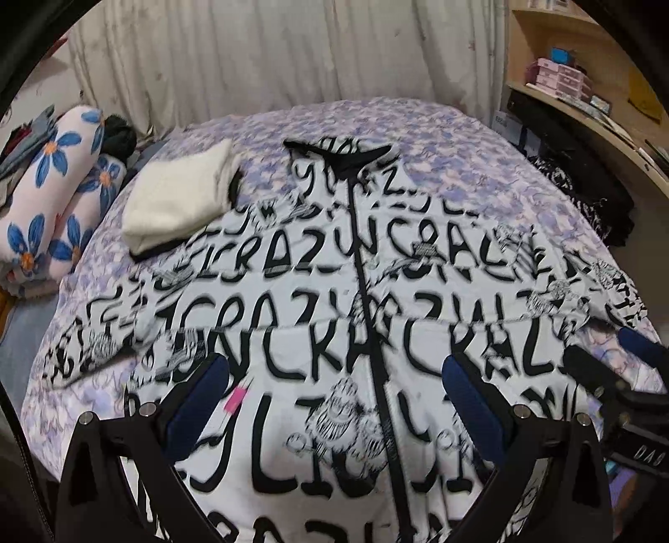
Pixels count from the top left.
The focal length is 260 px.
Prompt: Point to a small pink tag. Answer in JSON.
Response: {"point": [234, 401]}

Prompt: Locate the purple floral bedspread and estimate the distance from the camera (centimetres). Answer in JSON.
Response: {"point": [460, 138], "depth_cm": 71.2}

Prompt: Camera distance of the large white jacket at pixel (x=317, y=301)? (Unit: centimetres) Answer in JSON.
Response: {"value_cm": 34.5}

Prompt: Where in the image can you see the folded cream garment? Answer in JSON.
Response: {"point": [180, 200]}

